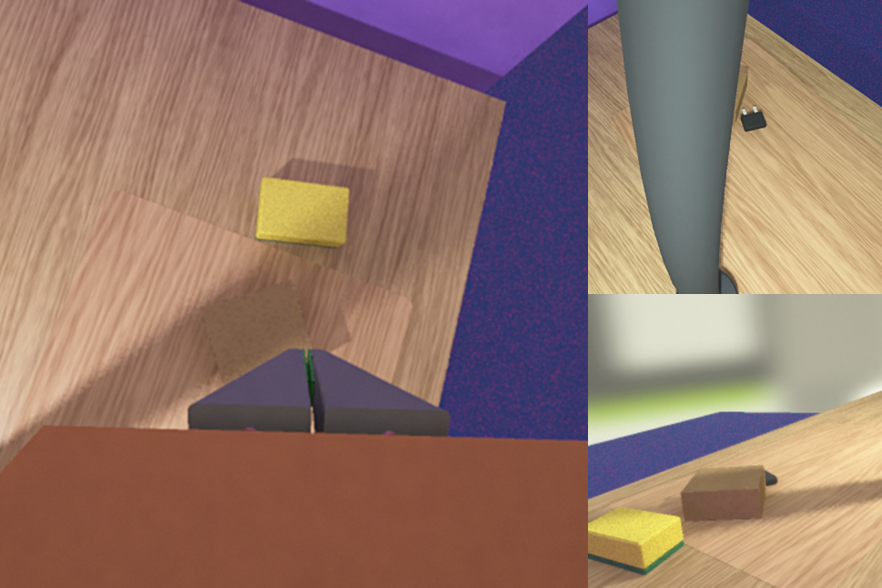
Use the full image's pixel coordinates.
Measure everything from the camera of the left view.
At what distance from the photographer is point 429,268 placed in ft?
1.703

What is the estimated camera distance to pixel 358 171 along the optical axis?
0.511m

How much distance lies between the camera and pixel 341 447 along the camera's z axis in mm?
98

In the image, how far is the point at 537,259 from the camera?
4.577 feet

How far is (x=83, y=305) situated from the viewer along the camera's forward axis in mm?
440

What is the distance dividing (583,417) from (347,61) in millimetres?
1367

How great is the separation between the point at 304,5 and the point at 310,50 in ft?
0.348

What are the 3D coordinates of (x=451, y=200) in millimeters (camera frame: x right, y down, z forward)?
(189, -113, 532)

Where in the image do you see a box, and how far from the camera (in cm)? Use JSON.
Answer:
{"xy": [255, 328], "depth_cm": 43.4}

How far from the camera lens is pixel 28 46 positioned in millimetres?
450

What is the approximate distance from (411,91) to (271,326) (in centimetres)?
33.7

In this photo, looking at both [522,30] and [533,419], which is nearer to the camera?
[522,30]

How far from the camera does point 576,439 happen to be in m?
1.373

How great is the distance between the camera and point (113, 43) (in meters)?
0.467

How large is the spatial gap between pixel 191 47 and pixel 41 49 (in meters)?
0.157

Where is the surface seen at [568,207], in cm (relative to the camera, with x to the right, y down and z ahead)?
(87.5, -27.6, 143.1)

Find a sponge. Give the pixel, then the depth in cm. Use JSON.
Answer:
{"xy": [301, 212], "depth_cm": 45.9}
